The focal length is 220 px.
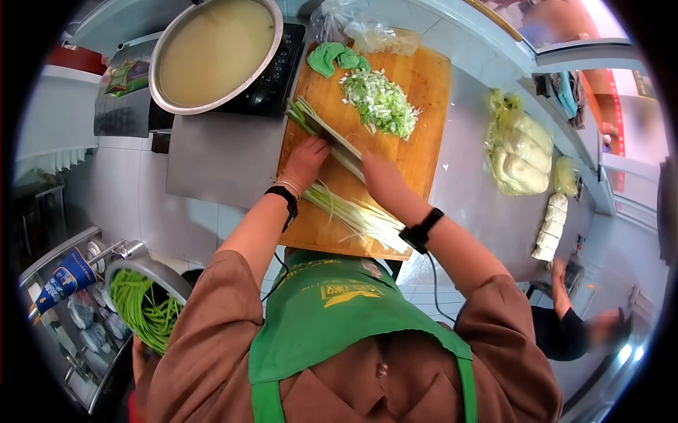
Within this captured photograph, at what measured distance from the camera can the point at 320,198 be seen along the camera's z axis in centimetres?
55.2

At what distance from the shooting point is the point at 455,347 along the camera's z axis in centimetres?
17.2

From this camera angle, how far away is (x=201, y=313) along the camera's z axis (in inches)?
7.25

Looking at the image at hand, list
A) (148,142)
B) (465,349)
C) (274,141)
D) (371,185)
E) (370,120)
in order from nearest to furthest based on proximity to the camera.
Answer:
(465,349) < (371,185) < (370,120) < (274,141) < (148,142)

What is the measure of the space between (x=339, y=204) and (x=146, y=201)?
1535 millimetres

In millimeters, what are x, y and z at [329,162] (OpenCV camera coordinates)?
(-35, -124, 539)

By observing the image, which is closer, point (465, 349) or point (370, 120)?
point (465, 349)

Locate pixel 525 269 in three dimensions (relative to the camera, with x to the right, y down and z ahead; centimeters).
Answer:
(107.0, 33.8, 90.9)

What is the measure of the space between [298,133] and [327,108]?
0.100m

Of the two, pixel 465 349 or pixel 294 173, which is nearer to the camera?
pixel 465 349

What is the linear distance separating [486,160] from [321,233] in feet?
2.085

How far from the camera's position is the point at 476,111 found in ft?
2.335

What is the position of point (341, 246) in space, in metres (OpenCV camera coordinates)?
(-0.005, 0.096, 0.611)

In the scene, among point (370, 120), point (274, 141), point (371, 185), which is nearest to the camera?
point (371, 185)

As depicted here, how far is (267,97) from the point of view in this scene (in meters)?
0.451

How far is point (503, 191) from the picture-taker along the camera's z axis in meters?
0.689

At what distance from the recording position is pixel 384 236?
618mm

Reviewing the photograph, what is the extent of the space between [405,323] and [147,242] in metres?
1.875

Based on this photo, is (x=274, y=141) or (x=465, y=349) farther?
(x=274, y=141)

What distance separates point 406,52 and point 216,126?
58.3 cm

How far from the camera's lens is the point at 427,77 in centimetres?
51.8

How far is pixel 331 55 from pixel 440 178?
1.631 feet

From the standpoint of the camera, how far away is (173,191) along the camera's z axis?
1.733 feet
